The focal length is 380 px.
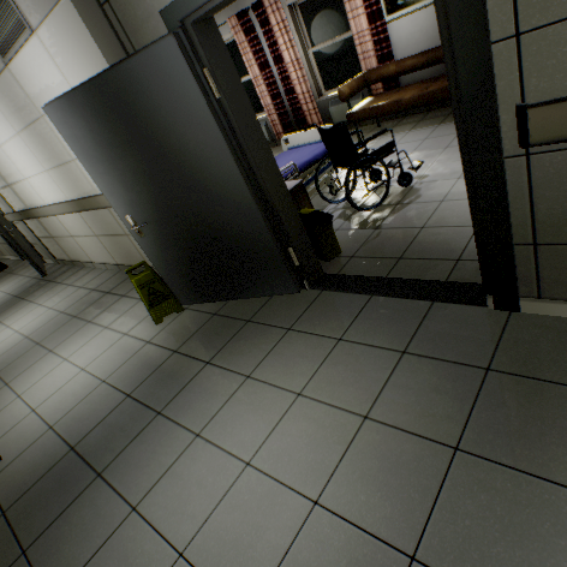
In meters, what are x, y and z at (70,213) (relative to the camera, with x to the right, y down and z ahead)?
(-2.98, -0.99, 5.78)

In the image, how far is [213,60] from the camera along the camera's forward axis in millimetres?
2550

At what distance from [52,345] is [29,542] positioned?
2.79 meters

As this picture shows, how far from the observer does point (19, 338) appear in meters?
5.46

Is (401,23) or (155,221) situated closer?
(155,221)

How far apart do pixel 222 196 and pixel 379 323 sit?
60.3 inches

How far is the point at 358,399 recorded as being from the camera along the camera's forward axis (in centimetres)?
218

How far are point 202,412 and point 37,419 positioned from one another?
5.87 feet

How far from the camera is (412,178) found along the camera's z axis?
4.27 m

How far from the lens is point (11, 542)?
2458 mm

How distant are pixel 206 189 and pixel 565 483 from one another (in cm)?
281

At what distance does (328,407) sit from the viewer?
2.23m

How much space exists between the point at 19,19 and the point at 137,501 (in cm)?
396

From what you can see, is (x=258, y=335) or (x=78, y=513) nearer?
(x=78, y=513)

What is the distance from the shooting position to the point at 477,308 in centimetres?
235

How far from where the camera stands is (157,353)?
359cm

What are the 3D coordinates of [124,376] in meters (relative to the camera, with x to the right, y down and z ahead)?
(-1.37, 0.82, 3.51)

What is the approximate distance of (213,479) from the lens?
2.17 meters

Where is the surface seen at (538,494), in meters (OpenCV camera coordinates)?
(1.01, 0.84, 1.42)

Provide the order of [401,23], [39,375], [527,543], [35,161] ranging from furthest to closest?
[401,23], [35,161], [39,375], [527,543]

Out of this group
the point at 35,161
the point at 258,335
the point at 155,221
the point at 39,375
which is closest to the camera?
the point at 258,335

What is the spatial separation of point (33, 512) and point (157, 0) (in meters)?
3.30
